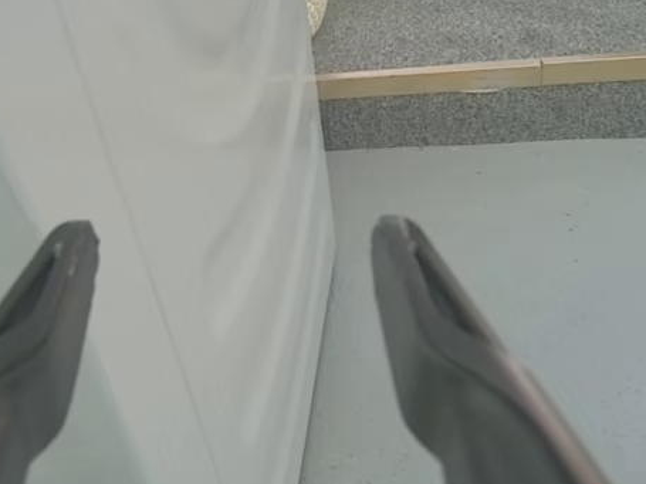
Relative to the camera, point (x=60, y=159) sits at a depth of 8.3 in.
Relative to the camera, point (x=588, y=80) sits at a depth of 34.9 in.
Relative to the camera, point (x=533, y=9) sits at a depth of 38.7 in.
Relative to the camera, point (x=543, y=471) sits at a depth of 3.0 in.
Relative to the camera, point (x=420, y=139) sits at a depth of 38.1 in.
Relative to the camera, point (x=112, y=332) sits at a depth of 10.1 in.
